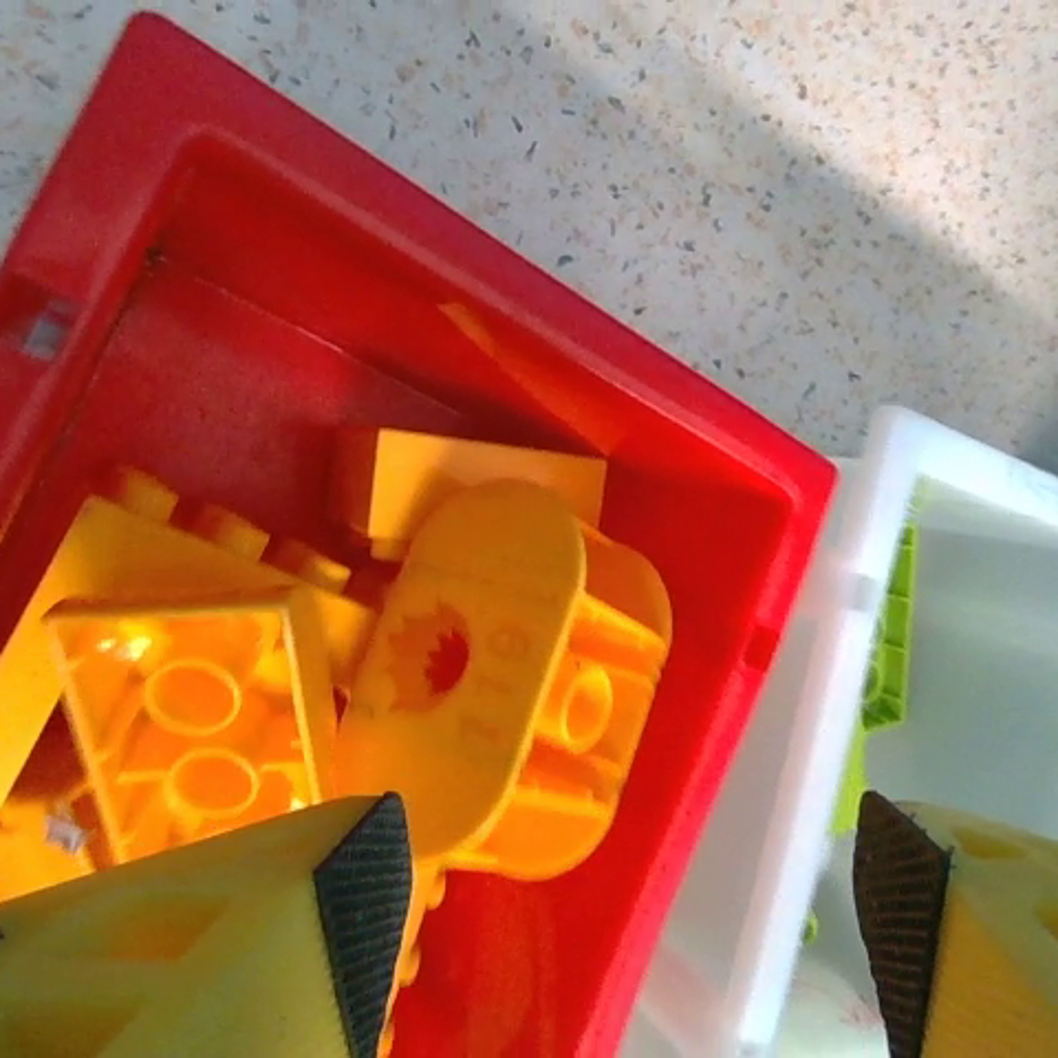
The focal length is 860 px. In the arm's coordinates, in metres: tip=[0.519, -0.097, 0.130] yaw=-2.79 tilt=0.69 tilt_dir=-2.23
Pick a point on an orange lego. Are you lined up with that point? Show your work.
Orange lego: at (512, 666)
Where the gripper would land, going straight down: (472, 729)
Offset right in the picture ≈ 0.007 m
Offset up in the picture ≈ 0.008 m
Picture right, in the arm's axes = (cos(yaw), sin(yaw)) = (cos(-2.79), sin(-2.79)) = (-0.939, -0.344)
Picture up, in the arm's axes = (-sin(yaw), cos(yaw)) = (0.344, -0.939)
Move = offset right * picture right + offset up * picture up = 0.007 * (-0.939, -0.344) + 0.008 * (0.344, -0.939) = (-0.004, -0.010) m
Goal = tip + move = (0.519, -0.097) + (-0.004, -0.010) = (0.515, -0.107) m
Distance to move = sqrt((-0.004)^2 + (-0.010)^2) = 0.011 m
Lined up (within 0.02 m)? 0.011 < 0.02, so yes
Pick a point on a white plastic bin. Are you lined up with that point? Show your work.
White plastic bin: at (1045, 583)
Where the gripper would land, going straight down: (472, 729)
Offset right in the picture ≈ 0.179 m
Offset up in the picture ≈ 0.000 m
Picture right, in the arm's axes = (cos(yaw), sin(yaw)) = (cos(-2.79), sin(-2.79)) = (-0.939, -0.344)
Picture up, in the arm's axes = (-sin(yaw), cos(yaw)) = (0.344, -0.939)
Move = offset right * picture right + offset up * picture up = 0.179 * (-0.939, -0.344) + 0.000 * (0.344, -0.939) = (-0.168, -0.062) m
Goal = tip + move = (0.519, -0.097) + (-0.168, -0.062) = (0.351, -0.159) m
Distance to move = sqrt((-0.168)^2 + (-0.062)^2) = 0.179 m
Lined up (within 0.02 m)? 0.179 >= 0.02, so no
